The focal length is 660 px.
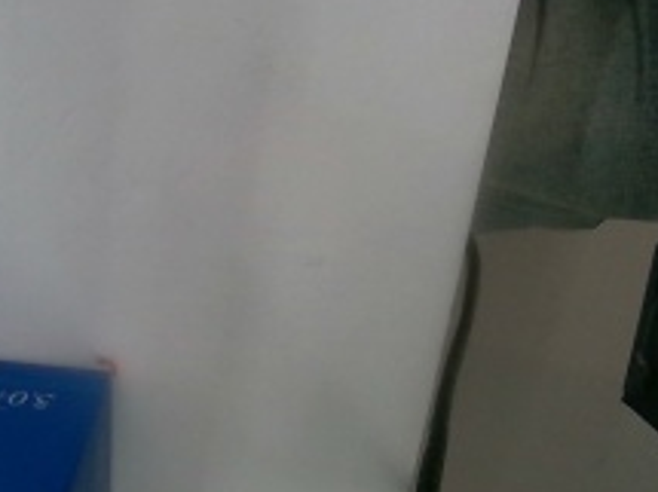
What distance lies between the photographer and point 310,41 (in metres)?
0.245

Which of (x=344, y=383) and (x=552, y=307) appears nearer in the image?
(x=344, y=383)

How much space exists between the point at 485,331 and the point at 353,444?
2.602 feet

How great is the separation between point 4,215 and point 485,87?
195mm

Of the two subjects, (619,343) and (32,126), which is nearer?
(32,126)

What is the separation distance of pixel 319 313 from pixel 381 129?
81 mm

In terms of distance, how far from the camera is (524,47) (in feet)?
1.219

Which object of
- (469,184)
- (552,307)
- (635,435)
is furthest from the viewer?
(635,435)

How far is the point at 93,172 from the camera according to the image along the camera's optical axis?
251mm

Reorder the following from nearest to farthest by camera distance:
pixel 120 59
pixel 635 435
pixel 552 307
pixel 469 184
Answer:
pixel 120 59 < pixel 469 184 < pixel 552 307 < pixel 635 435

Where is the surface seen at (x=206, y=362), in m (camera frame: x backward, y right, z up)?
(-0.285, -0.054, -0.051)

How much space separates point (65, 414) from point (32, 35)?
146 millimetres

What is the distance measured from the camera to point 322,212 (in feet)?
0.882

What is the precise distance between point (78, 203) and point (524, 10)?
259 millimetres

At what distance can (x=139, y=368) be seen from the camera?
0.282 m

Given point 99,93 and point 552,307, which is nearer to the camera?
point 99,93

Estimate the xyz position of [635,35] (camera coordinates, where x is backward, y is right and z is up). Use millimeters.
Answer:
(-366, 156, 109)

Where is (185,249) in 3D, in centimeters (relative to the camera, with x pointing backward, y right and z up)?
(-26.7, -5.9, -0.1)

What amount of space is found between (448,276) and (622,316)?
913mm

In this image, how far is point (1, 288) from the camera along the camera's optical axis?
262 millimetres

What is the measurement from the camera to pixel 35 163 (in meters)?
0.247

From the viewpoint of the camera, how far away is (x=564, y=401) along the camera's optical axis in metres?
1.143

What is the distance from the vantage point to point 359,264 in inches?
10.96
